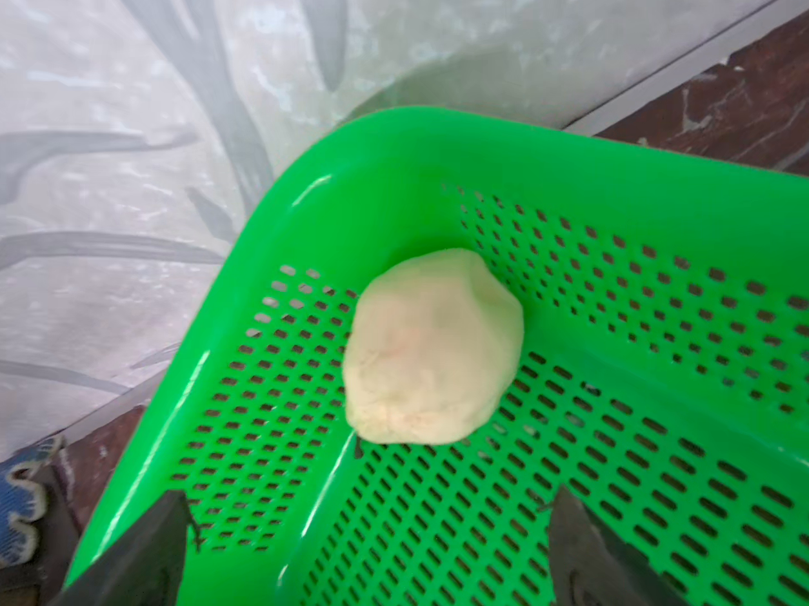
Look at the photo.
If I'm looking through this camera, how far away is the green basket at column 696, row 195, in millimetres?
98

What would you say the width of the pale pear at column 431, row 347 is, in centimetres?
6.8

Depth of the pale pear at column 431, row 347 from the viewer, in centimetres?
15.7

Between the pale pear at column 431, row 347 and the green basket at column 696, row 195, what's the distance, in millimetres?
89

